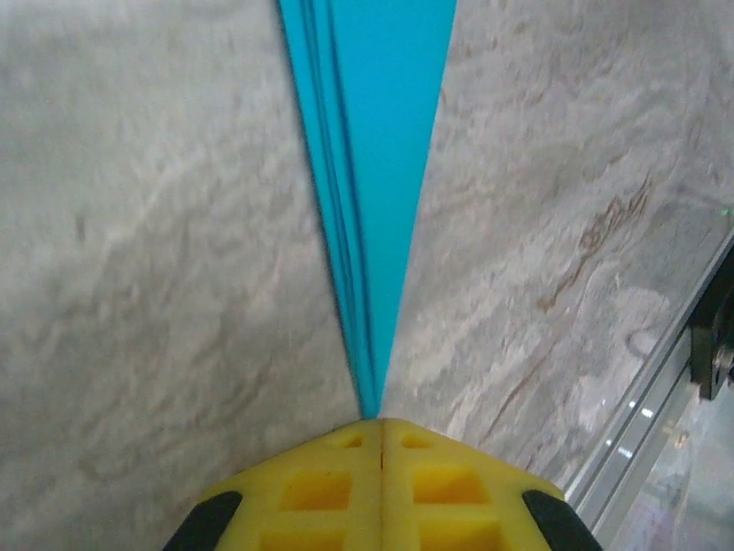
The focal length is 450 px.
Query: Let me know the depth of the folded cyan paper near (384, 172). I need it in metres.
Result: Roughly 0.080 m from the viewpoint.
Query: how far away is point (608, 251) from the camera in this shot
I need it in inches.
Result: Estimated at 5.9 in.
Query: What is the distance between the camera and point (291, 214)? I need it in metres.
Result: About 0.072 m.
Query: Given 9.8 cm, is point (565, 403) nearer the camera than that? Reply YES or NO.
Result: NO
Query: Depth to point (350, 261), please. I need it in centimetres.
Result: Close to 7.9 cm.
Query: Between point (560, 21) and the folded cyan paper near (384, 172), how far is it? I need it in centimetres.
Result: Roughly 6.7 cm in a straight line.
